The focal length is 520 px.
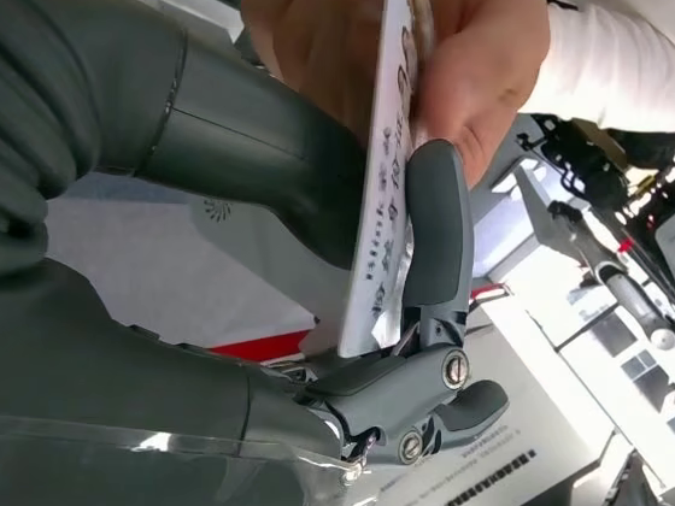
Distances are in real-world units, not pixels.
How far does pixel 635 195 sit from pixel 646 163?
125mm

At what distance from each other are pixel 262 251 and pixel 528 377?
3670mm

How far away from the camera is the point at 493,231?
453.1cm

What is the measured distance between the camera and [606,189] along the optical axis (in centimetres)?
166.2

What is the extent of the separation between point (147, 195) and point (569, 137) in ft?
4.880

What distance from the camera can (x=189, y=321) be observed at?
2.573 metres

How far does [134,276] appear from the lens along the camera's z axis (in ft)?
6.826

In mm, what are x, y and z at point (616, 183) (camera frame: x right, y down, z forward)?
(939, -235, 1647)

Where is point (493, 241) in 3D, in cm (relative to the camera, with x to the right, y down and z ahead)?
(147.2, -10.9, 475.3)

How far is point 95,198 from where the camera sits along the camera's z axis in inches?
66.39

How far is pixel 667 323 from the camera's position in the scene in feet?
5.191

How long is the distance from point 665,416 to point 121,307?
4.052 meters

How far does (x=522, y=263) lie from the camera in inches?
215.04

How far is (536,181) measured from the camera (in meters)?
3.431

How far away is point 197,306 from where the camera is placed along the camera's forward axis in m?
2.513

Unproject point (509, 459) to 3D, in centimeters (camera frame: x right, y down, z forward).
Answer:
(137.6, 166.0, 397.3)

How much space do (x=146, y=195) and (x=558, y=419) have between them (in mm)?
3511
